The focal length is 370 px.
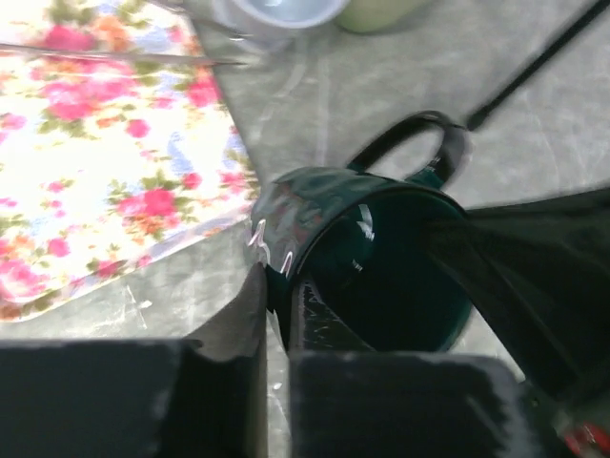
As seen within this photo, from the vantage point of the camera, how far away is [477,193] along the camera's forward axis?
0.381m

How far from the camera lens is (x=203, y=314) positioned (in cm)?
32.0

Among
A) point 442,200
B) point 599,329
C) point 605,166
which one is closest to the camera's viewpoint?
point 599,329

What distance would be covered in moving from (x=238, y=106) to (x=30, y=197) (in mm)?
167

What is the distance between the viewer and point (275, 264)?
0.439 feet

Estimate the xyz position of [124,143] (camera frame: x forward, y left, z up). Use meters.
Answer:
(0.277, 0.134, 0.066)

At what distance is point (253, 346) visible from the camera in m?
0.074

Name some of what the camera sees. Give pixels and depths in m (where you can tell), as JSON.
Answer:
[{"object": "grey marbled table", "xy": [534, 143], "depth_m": 0.391}, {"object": "light green mug", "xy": [381, 10]}, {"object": "floral tray", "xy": [106, 143], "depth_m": 0.274}, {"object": "light blue mug", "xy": [282, 11]}, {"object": "dark green mug", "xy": [381, 273], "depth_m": 0.198}]

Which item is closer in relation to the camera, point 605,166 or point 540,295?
point 540,295

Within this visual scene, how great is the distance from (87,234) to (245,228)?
0.121 meters

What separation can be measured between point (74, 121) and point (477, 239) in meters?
0.275

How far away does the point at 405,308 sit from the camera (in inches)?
7.21

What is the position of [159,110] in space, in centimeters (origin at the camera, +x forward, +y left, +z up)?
(28.1, 10.9, 9.2)

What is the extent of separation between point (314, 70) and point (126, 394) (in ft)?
1.047

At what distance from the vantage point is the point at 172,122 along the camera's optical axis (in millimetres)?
286

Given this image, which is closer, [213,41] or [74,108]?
[74,108]

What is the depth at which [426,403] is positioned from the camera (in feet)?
0.101

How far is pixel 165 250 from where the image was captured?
0.960 feet
